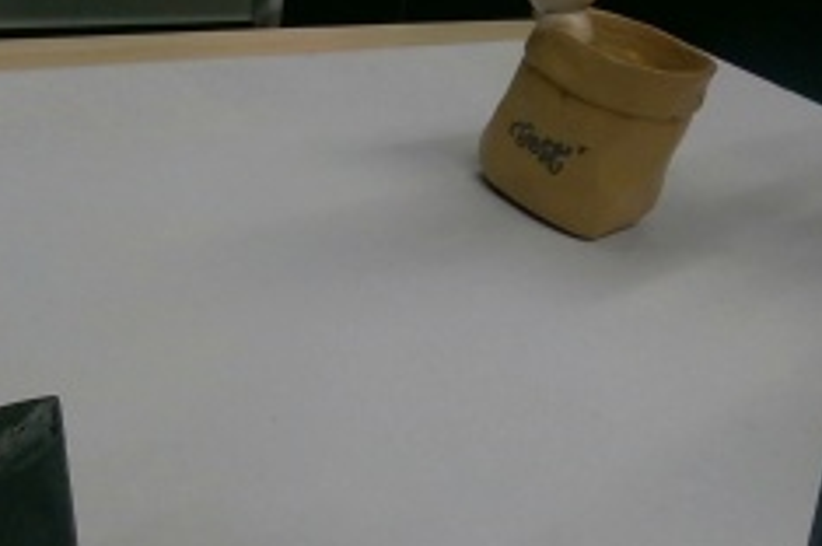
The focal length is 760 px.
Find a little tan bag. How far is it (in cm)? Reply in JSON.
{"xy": [603, 99], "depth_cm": 30.4}
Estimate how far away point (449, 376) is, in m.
0.253
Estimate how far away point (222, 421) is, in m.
0.217
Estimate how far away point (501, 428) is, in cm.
23.8
